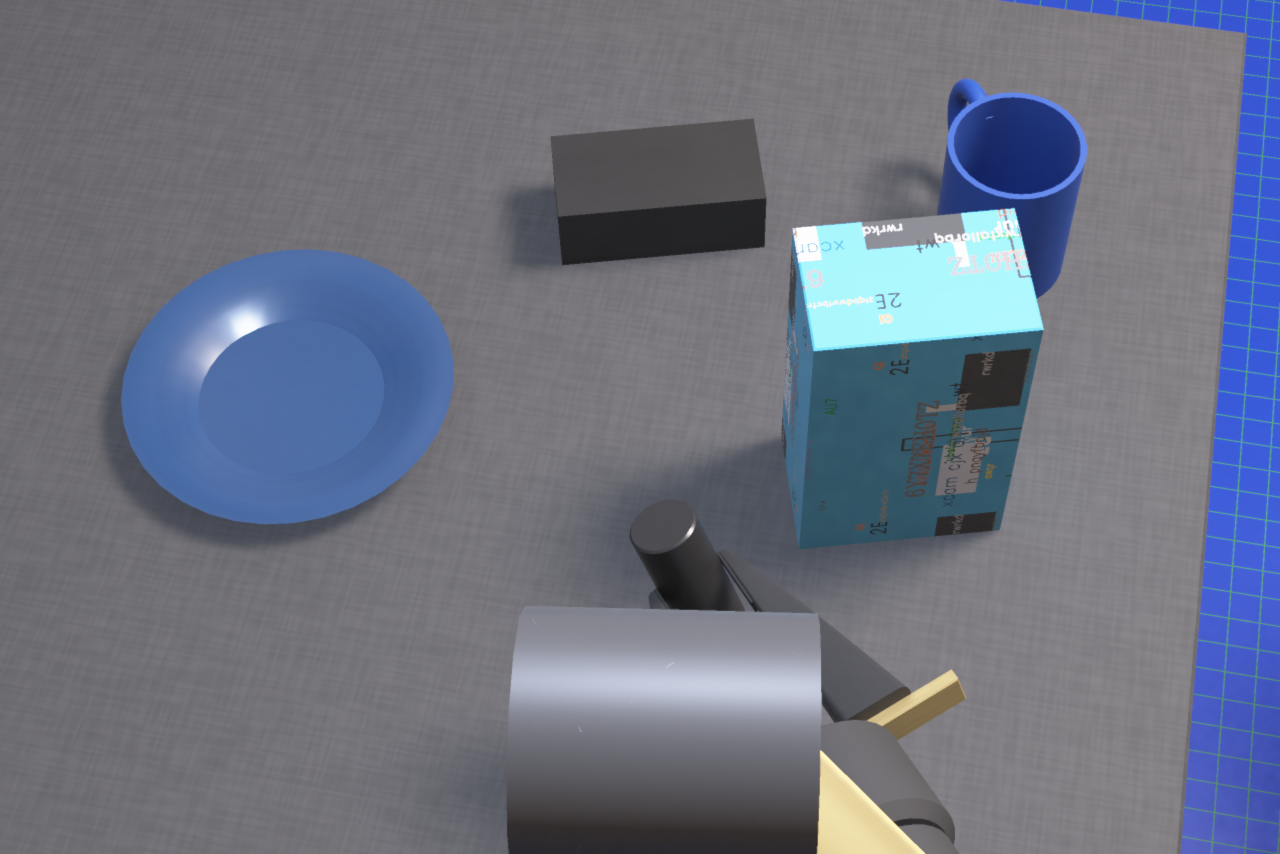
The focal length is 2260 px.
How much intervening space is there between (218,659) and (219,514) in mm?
72

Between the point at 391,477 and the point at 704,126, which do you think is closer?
the point at 391,477

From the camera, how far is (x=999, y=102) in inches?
44.54

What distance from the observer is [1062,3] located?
7.014 ft

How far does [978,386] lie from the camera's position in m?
0.986

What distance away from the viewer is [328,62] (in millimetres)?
1270

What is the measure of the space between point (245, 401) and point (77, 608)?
0.135 m

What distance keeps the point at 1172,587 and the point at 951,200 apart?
21.9 cm

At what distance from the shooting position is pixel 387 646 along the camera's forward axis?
1.067 metres

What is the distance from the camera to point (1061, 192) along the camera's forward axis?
3.604ft

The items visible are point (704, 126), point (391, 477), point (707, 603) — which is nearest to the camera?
point (707, 603)

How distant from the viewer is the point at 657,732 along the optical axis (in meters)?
0.632

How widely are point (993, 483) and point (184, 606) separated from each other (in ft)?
1.274

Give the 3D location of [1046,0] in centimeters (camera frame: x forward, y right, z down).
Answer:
(214.1, 38.5, -40.4)

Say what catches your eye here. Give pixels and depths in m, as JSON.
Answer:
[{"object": "plate", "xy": [287, 386], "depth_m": 1.145}, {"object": "block", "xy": [659, 191], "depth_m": 1.161}]

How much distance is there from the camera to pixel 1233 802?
5.551ft

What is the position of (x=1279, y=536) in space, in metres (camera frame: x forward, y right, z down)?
(1.816, 0.514, 0.088)

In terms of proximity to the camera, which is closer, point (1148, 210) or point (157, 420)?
point (157, 420)
